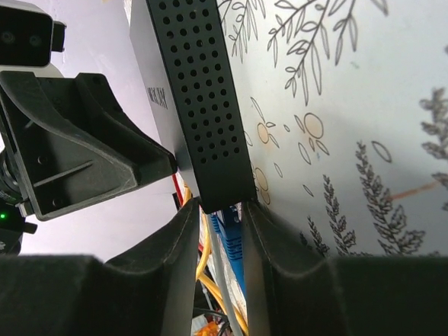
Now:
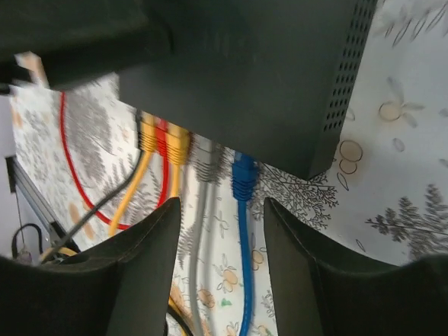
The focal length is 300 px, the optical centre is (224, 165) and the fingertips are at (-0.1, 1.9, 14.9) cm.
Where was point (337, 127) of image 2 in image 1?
[233, 155]
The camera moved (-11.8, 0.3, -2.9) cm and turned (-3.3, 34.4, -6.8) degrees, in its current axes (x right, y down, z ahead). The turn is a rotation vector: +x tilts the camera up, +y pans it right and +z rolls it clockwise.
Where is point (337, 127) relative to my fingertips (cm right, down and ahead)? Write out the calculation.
Match in image 1: (233, 155)
Lens distortion: small
Without the rotation = (233, 155) rotated by (3.3, -34.4, 6.8) degrees = (34, 123)
Shift in x = 34 − 337 = -303 px
Pixels from centre = 34 − 224 = -190 px
Depth = (focal length × move right − pixels from centre × move ahead) / shift = (300 × (-11.8) − (-190) × (-2.9)) / (-303) = (-3540 − 551) / (-303) = -4091 / (-303) = 13.5 cm
Right of the camera = (x − centre x) × depth / focal length = (337 − 224) × 13.5 / 300 = 5.1 cm
Down from the camera = (y − centre y) × depth / focal length = (127 − 165) × 13.5 / 300 = -1.7 cm
Offset = (right, down, depth) − fingertips = (5.1, -1.7, 13.5) − (-0.1, 1.9, 14.9) = (5.2, -3.6, -1.4) cm
Between the fingers? no
